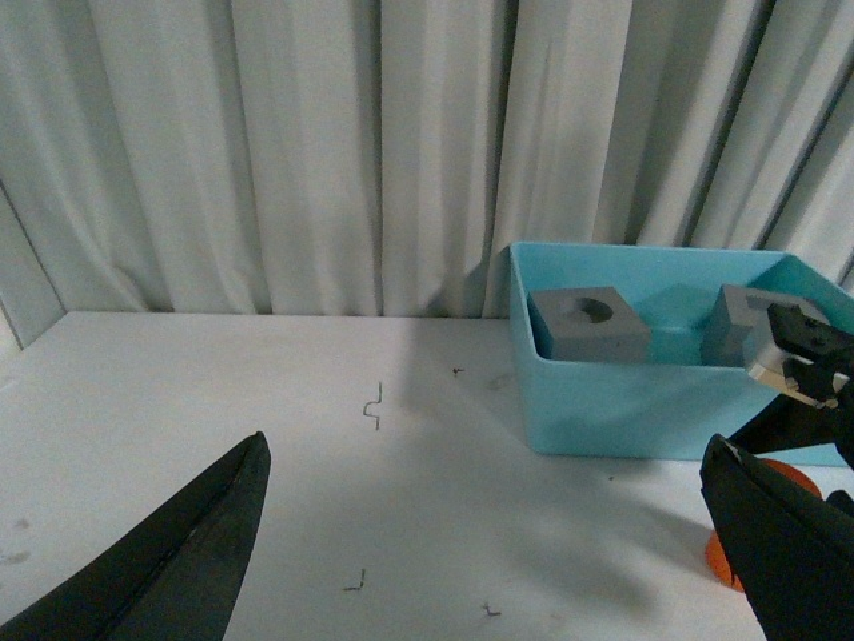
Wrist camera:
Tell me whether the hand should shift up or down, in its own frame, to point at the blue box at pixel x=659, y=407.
Down.

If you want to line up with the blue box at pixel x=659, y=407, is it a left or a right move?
Right.

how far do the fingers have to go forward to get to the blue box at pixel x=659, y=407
Approximately 25 cm.

